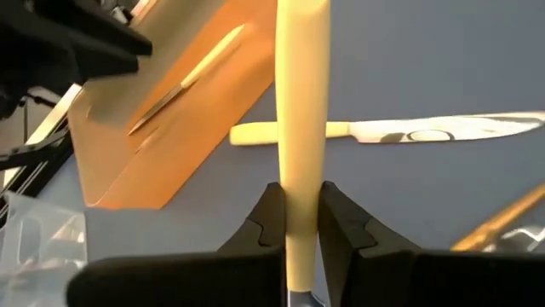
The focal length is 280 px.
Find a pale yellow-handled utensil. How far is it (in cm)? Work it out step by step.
Pixel: (302, 95)
Endpoints: (278, 153), (324, 153)
Apparent size = 324 − 278 = 46 px
True size ≈ 1.4 cm
Distance from the camera = focal length × true size / apparent size = 280 × 1.4 / 46 = 8.5 cm
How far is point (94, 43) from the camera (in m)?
0.174
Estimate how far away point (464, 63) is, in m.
0.189
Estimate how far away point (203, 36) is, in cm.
35.8
